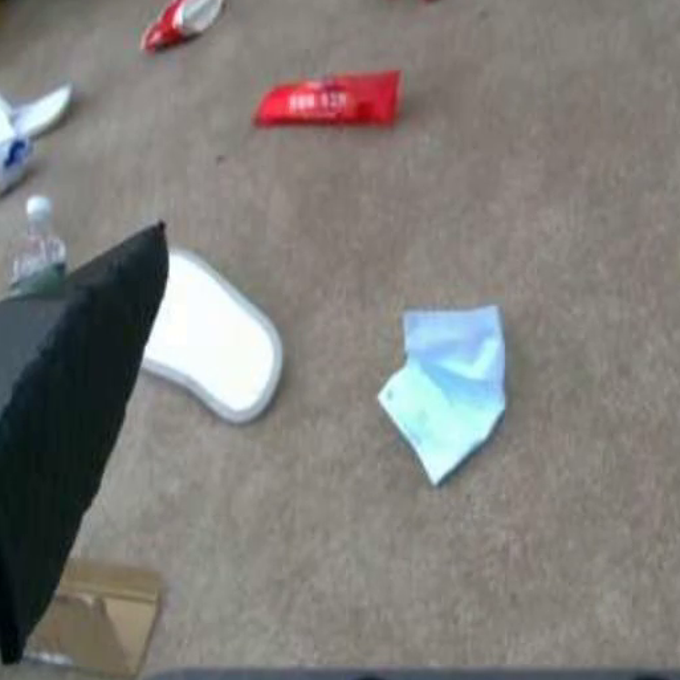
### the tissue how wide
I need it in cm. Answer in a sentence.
The tissue is roughly 11.0 centimeters across.

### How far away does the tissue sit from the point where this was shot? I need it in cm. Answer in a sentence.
The depth of the tissue is 53.0 centimeters.

